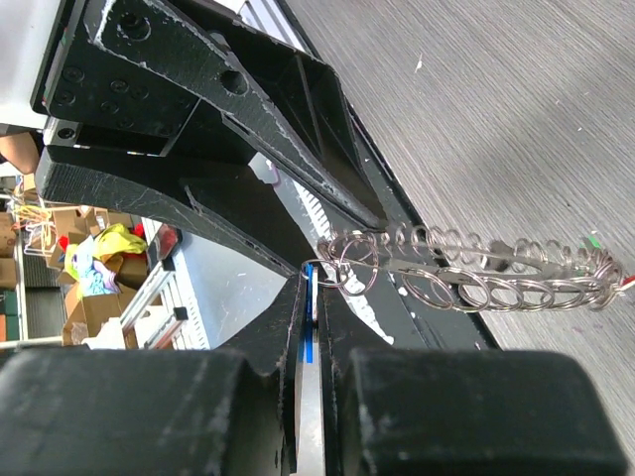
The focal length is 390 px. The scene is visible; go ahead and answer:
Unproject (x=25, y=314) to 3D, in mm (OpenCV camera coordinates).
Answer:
(-2516, 662, 3292)

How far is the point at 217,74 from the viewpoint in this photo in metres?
0.127

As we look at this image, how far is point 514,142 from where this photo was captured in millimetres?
387

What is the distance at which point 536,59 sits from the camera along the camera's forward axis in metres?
0.379

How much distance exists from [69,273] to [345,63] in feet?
9.809

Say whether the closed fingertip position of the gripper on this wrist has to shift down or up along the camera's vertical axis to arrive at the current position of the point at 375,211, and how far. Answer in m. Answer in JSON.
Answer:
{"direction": "up", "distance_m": 0.028}

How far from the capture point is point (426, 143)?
0.453m

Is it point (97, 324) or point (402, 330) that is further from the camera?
point (97, 324)

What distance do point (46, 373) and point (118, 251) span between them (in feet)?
9.674

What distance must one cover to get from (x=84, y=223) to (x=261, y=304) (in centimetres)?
313.2

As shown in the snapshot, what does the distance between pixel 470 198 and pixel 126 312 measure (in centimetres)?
86.2

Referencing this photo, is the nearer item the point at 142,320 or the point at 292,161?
the point at 292,161

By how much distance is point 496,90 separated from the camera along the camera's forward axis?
40.3 centimetres

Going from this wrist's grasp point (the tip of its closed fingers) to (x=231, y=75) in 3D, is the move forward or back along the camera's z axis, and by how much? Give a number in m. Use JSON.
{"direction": "back", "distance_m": 0.019}

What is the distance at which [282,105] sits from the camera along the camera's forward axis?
0.529ft

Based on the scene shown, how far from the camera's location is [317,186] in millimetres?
149

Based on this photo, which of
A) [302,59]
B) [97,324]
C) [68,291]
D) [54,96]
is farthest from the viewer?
[68,291]

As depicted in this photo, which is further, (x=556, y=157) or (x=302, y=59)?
(x=556, y=157)

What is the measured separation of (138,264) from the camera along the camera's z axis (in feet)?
8.935

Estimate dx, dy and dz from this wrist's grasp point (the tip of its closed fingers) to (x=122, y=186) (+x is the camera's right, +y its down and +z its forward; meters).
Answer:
(-0.075, -0.038, 0.004)

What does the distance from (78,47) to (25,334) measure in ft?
13.109

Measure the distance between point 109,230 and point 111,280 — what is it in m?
0.383

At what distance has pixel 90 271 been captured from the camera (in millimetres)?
2620

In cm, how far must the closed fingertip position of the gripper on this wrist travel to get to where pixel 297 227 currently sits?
5.6

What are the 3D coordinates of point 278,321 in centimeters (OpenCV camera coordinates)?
(-1.0, 2.1, 9.6)

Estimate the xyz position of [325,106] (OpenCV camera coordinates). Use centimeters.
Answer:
(0.3, -6.0, 17.7)

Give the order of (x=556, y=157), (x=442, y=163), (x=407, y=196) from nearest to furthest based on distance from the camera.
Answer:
(x=556, y=157) < (x=442, y=163) < (x=407, y=196)
